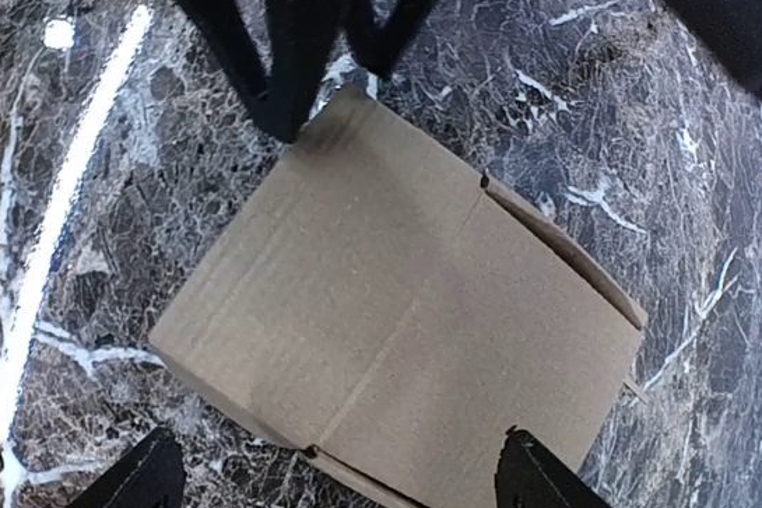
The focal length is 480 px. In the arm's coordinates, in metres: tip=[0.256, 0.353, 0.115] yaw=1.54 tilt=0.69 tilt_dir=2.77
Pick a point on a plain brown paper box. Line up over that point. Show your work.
Plain brown paper box: at (386, 312)
Going straight down, the gripper lands at: (305, 417)
Offset right in the image: about 0.025 m
Offset up in the image: about 0.032 m
Image right, in the arm's axes = (cos(yaw), sin(yaw)) = (cos(1.54), sin(1.54)) = (0.031, 1.000)
Image up, in the arm's axes = (-sin(yaw), cos(yaw)) = (-1.000, 0.031)
Move = offset right * image right + offset up * image up = 0.025 * (0.031, 1.000) + 0.032 * (-1.000, 0.031) = (-0.031, 0.026) m
Goal = tip + move = (0.256, 0.353) + (-0.031, 0.026) = (0.225, 0.379) m
Length of the move = sqrt((-0.031)^2 + 0.026^2) = 0.040 m
Lined up to begin with (within 0.02 m)? 0.040 >= 0.02, so no
